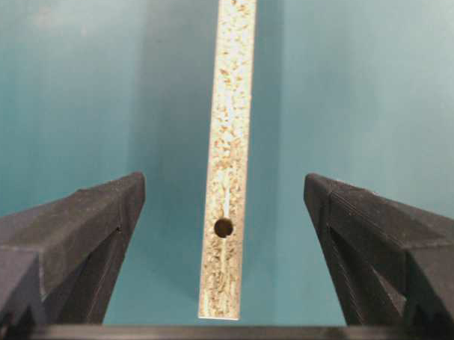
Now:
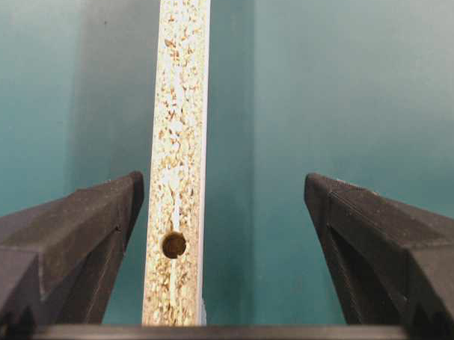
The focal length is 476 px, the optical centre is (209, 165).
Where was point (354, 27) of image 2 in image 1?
[365, 52]
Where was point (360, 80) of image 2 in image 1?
[368, 97]
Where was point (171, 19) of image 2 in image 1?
[225, 52]
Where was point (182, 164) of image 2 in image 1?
[231, 166]
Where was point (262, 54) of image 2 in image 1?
[289, 73]
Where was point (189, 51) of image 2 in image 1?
[239, 79]
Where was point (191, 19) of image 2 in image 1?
[241, 53]
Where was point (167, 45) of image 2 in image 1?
[222, 73]
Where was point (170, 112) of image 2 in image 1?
[223, 126]
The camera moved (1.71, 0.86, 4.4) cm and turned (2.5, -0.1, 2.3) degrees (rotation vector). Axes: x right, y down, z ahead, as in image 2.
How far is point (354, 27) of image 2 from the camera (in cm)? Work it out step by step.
Match in image 1: (365, 52)
Lens distortion: small
Without the rotation = (365, 52) rotated by (-2.5, 0.1, -2.3) degrees = (360, 68)
Disparity in y = 68 - 27 = 41 px
Pixels from centre = 68 - 165 = -97 px
Depth = (focal length · move down - pixels from centre · move ahead) / disparity = (476 · 0.86 - (-97) · 4.4) / 41 = (409.36 - (-426.8)) / 41 = 836.16 / 41 = 20.4 cm
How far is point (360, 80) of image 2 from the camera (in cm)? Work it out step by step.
Match in image 1: (368, 97)
Lens distortion: small
Without the rotation = (368, 97) rotated by (-2.5, 0.1, -2.3) degrees = (366, 112)
Disparity in y = 112 - 80 = 32 px
Pixels from centre = 112 - 165 = -53 px
Depth = (focal length · move down - pixels from centre · move ahead) / disparity = (476 · 0.86 - (-53) · 4.4) / 32 = (409.36 - (-233.2)) / 32 = 642.56 / 32 = 20.1 cm
